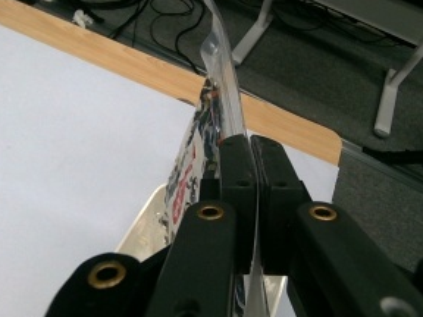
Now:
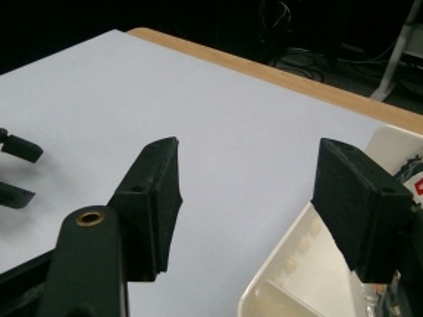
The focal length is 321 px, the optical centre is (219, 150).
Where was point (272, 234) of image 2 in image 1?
hidden
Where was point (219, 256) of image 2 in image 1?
[31, 310]
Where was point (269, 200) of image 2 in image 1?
[91, 231]
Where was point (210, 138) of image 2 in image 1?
[27, 157]
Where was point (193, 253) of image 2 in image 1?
[0, 313]
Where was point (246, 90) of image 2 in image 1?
[75, 81]
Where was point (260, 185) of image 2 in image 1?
[82, 214]
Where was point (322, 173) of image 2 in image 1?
on the gripper
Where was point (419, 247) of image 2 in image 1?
on the gripper
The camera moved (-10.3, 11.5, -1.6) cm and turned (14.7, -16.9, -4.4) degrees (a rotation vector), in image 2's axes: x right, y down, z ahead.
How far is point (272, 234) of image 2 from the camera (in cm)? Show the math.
Same point in image 1: hidden, so can't triangulate
Depth ≈ 32.7 cm
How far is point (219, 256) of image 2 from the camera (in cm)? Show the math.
Same point in image 1: (31, 310)
Lens distortion: small
Without the rotation = (31, 310) rotated by (-14.7, 16.9, 4.4) degrees = (108, 386)
Parallax in y = 386 − 256 = 130 px
Pixels from centre = 386 − 150 = 236 px
Depth = (focal length × move down − pixels from centre × move ahead) / parallax = (321 × 11.5 − 236 × (-1.6)) / 130 = (3691.5 − (-377.6)) / 130 = 4069.1 / 130 = 31.3 cm
